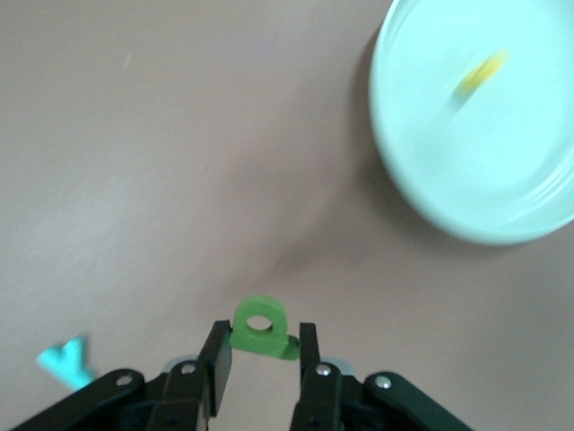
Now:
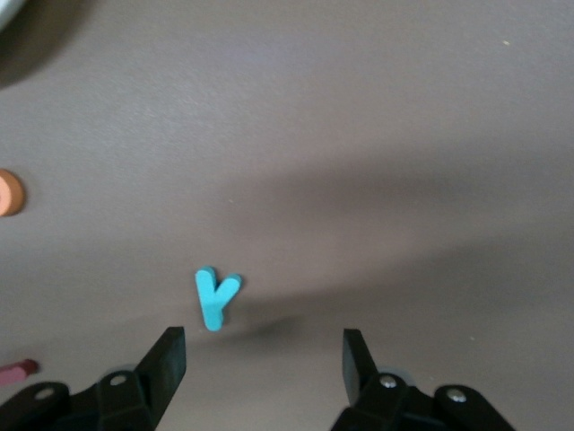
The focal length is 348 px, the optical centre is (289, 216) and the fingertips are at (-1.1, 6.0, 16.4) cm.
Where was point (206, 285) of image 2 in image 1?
[51, 361]
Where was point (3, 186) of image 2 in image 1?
out of view
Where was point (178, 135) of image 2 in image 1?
out of view
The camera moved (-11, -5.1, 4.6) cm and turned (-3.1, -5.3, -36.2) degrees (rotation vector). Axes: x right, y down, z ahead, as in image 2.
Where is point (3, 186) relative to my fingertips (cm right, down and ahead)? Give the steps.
In image 1: out of view, so can't triangulate
Depth by eye: about 17.4 cm
Right of the camera: about -14.5 cm
Down from the camera: about -1.5 cm
Offset = (right, down, depth) - fingertips = (-14.5, -1.5, 17.4) - (-1.1, 6.0, 16.4) = (-13.4, -7.5, 1.0) cm
Would the fingertips close on that exact spot? no
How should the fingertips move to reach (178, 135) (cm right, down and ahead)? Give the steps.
In image 1: out of view, so can't triangulate
Depth by eye: about 17.7 cm
Right of the camera = (x - centre x) * depth / focal length = (178 - 289) * 17.7 / 348 = -5.6 cm
Down from the camera = (y - centre y) * depth / focal length = (135 - 216) * 17.7 / 348 = -4.1 cm
Offset = (right, down, depth) - fingertips = (-5.6, -4.1, 17.7) - (-1.1, 6.0, 16.4) = (-4.5, -10.1, 1.3) cm
Would the fingertips close on that exact spot? no
